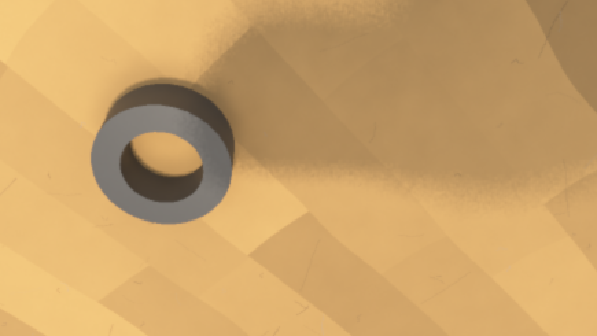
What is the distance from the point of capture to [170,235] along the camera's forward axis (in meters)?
0.259

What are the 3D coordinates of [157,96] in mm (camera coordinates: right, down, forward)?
(-52, -26, 210)

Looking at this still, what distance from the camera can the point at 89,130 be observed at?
0.230 m

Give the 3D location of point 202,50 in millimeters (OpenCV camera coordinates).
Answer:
(-36, -44, 214)

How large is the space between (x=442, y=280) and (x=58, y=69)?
7.74 inches

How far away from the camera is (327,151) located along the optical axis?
239mm

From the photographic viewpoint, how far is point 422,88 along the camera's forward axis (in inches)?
8.88

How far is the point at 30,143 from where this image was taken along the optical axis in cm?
23.2

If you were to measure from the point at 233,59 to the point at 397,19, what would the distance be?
62mm

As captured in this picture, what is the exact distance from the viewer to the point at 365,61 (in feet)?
0.718

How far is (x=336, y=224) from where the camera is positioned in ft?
0.851

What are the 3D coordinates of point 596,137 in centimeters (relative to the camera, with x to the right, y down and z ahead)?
(12.2, -1.2, 24.0)

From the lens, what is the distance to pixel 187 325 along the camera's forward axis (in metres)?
0.291

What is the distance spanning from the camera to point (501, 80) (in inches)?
8.86
